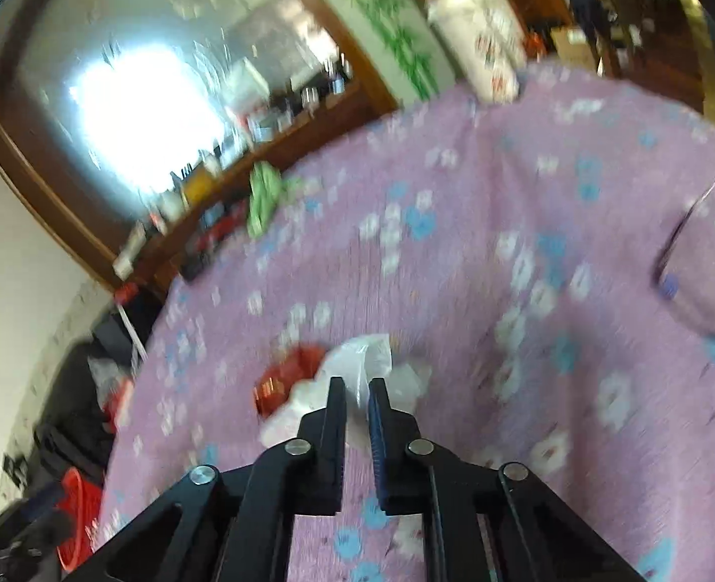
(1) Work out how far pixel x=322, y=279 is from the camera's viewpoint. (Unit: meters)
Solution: About 0.294 m.
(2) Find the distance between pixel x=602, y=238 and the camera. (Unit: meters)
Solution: Depth: 0.147 m.
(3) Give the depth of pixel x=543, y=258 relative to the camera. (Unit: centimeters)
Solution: Pixel x=543, y=258 sits about 16.8 cm away.
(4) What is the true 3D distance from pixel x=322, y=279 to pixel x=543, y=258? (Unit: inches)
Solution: I'd say 7.7 in.
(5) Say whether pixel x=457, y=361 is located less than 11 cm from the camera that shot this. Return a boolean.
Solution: False
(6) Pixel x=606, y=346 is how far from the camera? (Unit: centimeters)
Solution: It's 11.3 cm away.
